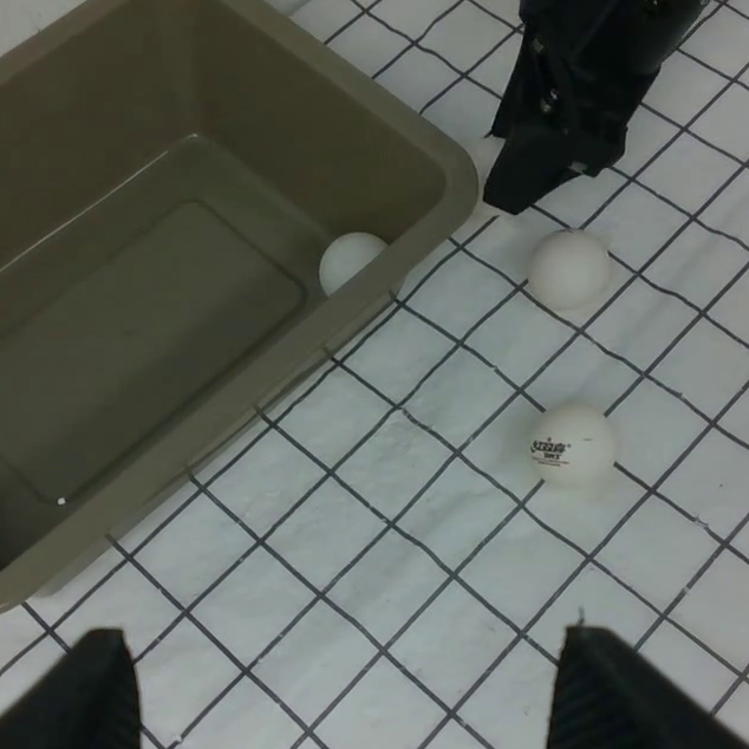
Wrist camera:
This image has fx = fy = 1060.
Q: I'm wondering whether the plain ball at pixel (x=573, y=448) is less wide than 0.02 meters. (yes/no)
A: no
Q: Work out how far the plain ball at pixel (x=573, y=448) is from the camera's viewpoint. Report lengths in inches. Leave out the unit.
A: 18.6
